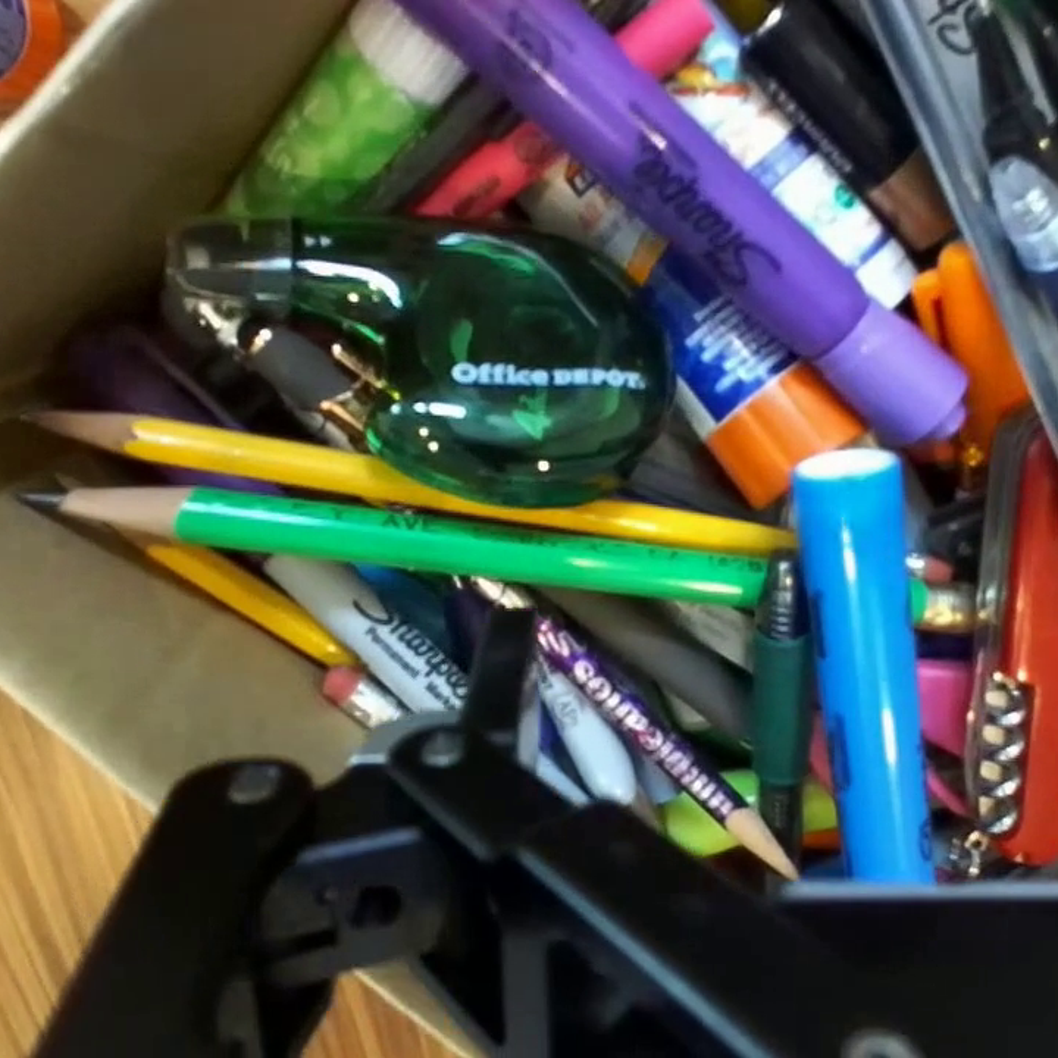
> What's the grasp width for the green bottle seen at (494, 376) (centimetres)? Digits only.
4.3
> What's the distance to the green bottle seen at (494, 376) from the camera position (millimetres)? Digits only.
168
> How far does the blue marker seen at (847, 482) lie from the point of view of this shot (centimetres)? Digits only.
17.2
